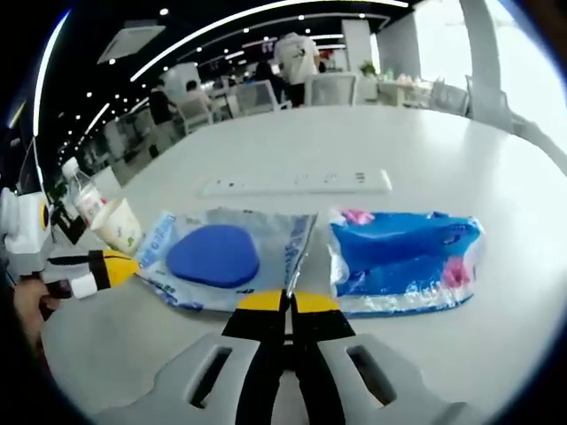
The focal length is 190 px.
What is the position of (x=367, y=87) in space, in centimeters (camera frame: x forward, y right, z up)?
(335.3, 182.7, 278.6)

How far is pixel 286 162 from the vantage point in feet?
1.035

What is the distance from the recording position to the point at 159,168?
47.6 centimetres

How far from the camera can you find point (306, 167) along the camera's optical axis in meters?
0.289

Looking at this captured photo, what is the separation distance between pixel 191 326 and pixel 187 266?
0.197 feet

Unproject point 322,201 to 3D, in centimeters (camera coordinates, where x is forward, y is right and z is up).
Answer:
(22.0, 4.1, 0.9)

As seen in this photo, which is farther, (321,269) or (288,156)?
(288,156)

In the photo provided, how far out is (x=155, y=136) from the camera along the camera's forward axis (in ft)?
11.140

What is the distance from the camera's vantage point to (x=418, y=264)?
0.117 m

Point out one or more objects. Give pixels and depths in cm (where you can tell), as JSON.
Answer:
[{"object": "cup", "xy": [120, 226]}, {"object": "blue tissue pack", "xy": [403, 257], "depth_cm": 12.1}, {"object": "packet", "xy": [235, 252], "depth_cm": 16.6}]

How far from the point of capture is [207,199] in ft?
0.890

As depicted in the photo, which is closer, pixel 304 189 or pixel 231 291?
pixel 231 291

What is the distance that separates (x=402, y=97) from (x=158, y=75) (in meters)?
5.413

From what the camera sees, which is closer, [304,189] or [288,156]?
[304,189]

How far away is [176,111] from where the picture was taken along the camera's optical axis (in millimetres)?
2423

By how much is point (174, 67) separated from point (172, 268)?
5386 millimetres

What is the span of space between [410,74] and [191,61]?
5273 millimetres

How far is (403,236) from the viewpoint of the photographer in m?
0.117
